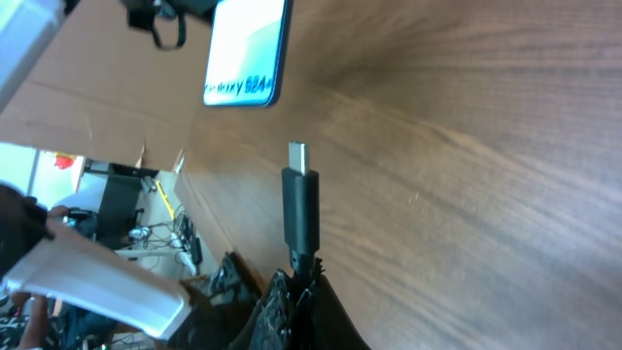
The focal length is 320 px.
What is the depth value of the spot at (603, 302)?
Approx. 0.245 m
Of the two, the spot at (352, 31) and the spot at (193, 113), which one is farther back?
The spot at (193, 113)
What depth does the camera see the spot at (293, 40) at?
Approx. 0.605 m
